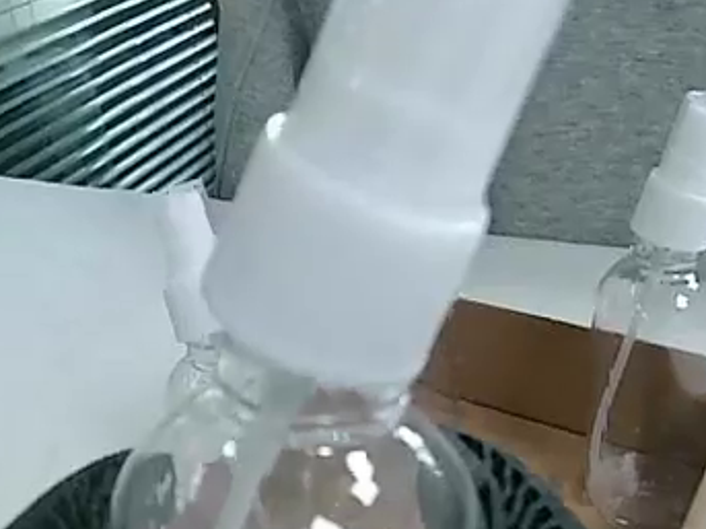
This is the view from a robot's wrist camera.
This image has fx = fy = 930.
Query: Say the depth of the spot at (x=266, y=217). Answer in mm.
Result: 85
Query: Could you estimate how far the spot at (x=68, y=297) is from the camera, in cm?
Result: 51.3
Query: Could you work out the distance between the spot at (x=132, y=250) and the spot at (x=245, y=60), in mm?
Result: 131
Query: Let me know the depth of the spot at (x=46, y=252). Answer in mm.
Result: 562
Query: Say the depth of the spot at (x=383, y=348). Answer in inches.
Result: 3.4
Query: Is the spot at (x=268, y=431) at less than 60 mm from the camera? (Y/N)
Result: N
